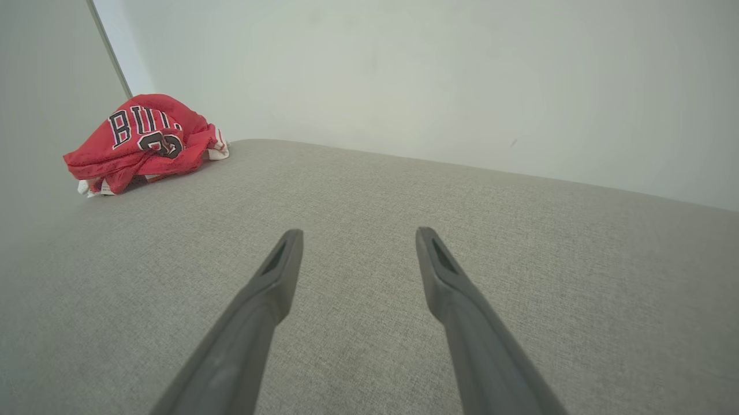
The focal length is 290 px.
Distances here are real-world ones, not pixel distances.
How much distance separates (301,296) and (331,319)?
33mm

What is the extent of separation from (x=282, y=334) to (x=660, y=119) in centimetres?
57.7

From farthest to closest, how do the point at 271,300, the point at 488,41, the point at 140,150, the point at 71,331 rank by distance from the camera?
the point at 488,41 → the point at 140,150 → the point at 71,331 → the point at 271,300

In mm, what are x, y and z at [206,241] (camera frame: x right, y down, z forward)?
(-157, 11, 272)

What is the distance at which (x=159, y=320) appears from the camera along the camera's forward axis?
20.7 cm

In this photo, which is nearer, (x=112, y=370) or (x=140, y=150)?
(x=112, y=370)

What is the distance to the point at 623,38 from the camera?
0.38 m

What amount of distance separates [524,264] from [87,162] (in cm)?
53.7

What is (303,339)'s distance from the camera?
183mm

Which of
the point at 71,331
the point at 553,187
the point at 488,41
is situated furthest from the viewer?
the point at 488,41

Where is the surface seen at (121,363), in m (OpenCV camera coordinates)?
(-0.168, 0.091, 0.185)

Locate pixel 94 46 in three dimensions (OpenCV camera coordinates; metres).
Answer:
(-0.833, -0.557, 0.809)

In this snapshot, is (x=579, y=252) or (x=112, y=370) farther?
(x=579, y=252)

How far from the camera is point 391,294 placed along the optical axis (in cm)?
20.3

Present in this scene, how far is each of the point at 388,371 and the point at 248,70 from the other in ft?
2.59

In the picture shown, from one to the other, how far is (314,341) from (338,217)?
135 mm

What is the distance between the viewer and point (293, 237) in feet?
0.34

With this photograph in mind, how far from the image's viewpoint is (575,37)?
1.316ft

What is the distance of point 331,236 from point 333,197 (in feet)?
0.24

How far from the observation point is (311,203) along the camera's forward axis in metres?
0.31

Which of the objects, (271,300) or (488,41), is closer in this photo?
(271,300)

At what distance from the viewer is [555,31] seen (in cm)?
40.9

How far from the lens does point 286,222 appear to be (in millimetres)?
285
